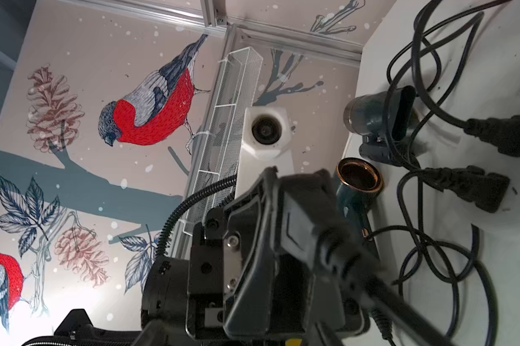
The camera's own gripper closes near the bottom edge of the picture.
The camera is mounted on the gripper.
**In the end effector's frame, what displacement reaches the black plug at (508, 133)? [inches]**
7.6 right, 0.9 up and 5.1 forward

